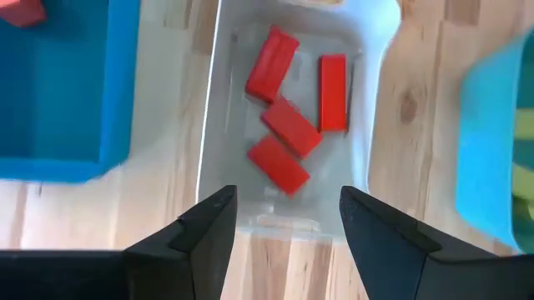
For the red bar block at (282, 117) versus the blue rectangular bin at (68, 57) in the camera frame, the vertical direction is down.
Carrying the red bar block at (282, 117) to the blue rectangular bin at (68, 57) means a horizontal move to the left in the frame.
